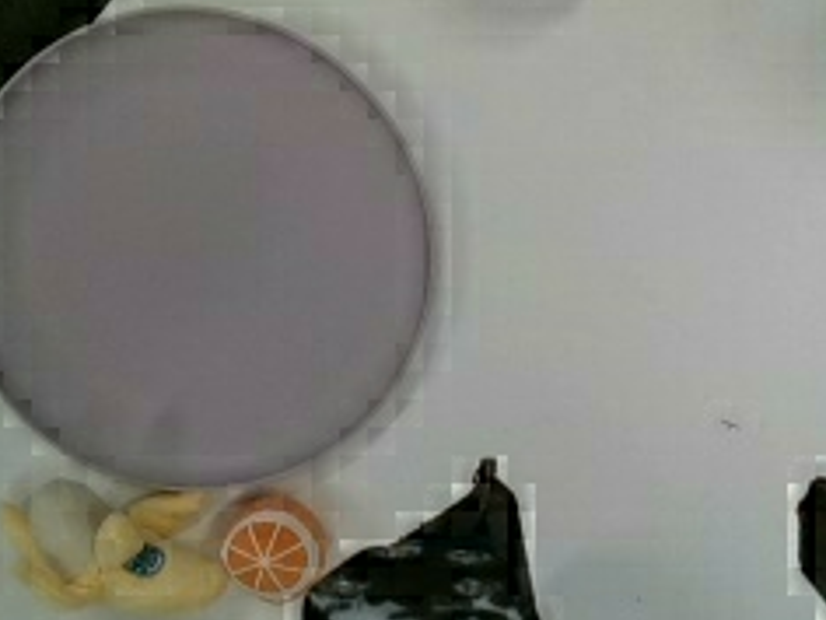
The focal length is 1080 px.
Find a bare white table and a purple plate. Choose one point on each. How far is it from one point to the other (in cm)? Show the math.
Bare white table: pixel (747, 239), depth ≈ 56.5 cm
Purple plate: pixel (190, 243), depth ≈ 53.0 cm
Gap in the image plane ≈ 28.2 cm
Depth gap = 56.5 - 53.0 = 3.5 cm
Distance = √(gap in the image plane² + depth gap²) = √(28.2² + 3.5²) = 28.4 cm
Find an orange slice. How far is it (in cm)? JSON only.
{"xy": [274, 548], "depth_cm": 53.5}
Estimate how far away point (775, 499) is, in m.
0.568
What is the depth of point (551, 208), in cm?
55.8
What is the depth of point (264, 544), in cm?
53.5
